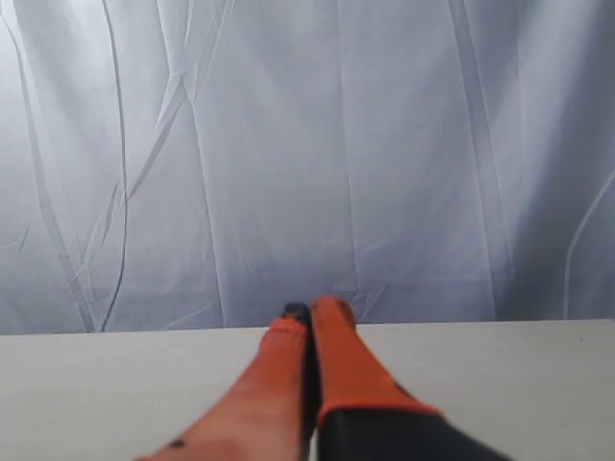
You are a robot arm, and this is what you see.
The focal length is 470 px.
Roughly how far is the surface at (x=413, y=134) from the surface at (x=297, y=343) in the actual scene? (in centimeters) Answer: 69
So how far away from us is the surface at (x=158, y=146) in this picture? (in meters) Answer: 0.80
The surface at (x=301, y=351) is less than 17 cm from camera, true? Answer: Yes
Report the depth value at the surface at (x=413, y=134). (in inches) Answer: 29
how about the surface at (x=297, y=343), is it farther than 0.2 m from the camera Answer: No
